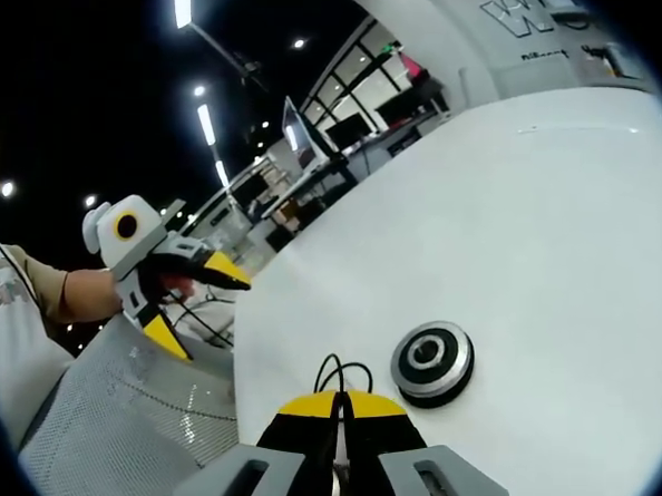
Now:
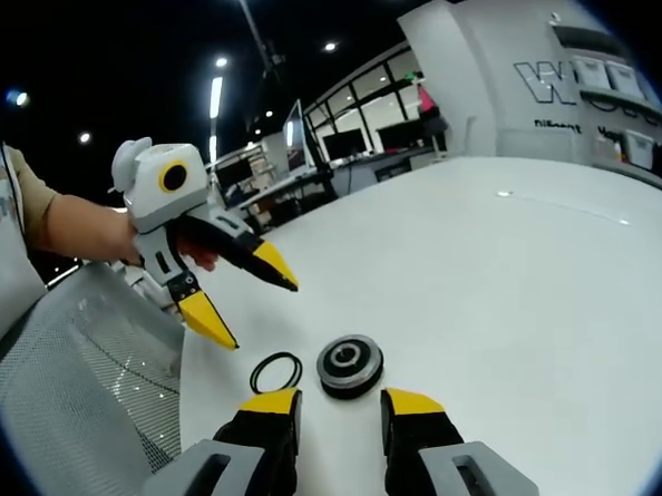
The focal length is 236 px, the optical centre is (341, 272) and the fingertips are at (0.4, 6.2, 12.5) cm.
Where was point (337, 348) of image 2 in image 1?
[413, 344]
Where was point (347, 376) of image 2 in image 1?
[433, 380]
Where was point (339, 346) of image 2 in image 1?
[415, 340]
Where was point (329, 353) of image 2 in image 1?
[404, 353]
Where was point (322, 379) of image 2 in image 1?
[401, 387]
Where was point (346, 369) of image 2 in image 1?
[430, 371]
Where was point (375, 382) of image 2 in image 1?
[468, 379]
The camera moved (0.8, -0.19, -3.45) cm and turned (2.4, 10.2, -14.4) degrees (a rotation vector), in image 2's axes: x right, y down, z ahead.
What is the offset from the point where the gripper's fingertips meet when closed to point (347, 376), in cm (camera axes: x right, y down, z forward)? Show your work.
Same point in image 1: (433, 380)
Lens distortion: too large to triangulate
Depth by eye ≈ 13.2 cm
Right of the camera ≈ 0.3 cm
Down from the camera ≈ 6.2 cm
From the fingertips = (right, down, depth) - fingertips = (0.3, 6.2, 13.2) - (0.4, 6.2, 12.5) = (-0.1, 0.0, 0.7) cm
Between the fingers? maybe
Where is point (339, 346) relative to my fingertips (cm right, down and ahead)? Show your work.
Same point in image 1: (415, 340)
Lens distortion: too large to triangulate
Depth by eye ≈ 15.2 cm
Right of the camera ≈ -0.2 cm
Down from the camera ≈ 4.9 cm
From the fingertips = (right, down, depth) - fingertips = (-0.2, 4.9, 15.2) - (0.4, 6.2, 12.5) = (-0.6, -1.3, 2.7) cm
Between the fingers? no
